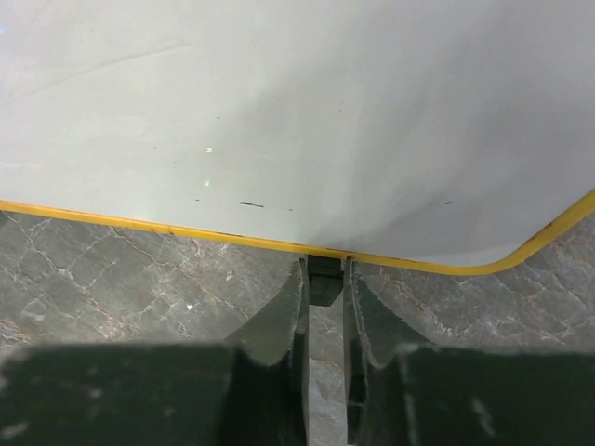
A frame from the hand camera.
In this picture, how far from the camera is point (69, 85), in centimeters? about 11.0 cm
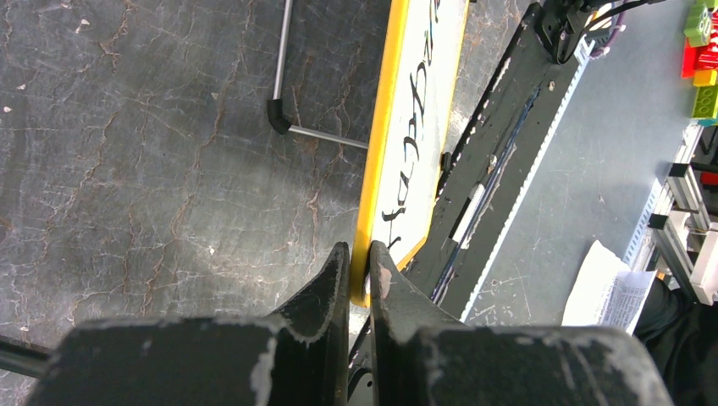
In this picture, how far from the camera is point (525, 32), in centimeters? about 40.2 cm
